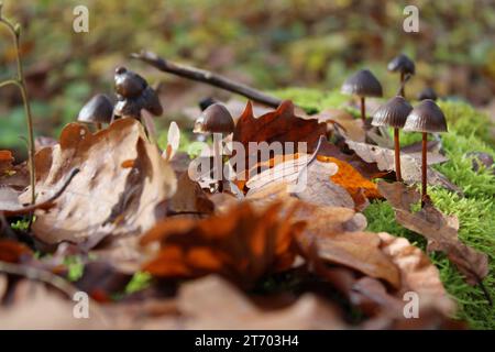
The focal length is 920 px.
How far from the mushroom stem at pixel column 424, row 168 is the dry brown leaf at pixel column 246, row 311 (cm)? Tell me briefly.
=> Around 14.6 centimeters, point to point.
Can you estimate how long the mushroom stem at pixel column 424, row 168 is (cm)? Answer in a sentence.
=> That's around 3.2 centimeters.
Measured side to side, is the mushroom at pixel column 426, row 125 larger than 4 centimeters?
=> no
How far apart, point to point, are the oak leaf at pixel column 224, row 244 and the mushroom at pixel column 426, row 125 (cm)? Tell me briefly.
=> 14.7 centimeters
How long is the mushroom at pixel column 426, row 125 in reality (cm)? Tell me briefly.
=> close to 4.7 centimeters
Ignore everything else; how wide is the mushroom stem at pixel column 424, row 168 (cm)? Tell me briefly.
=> Approximately 0.2 centimeters.
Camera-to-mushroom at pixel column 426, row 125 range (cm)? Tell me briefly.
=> Roughly 40.6 centimeters.
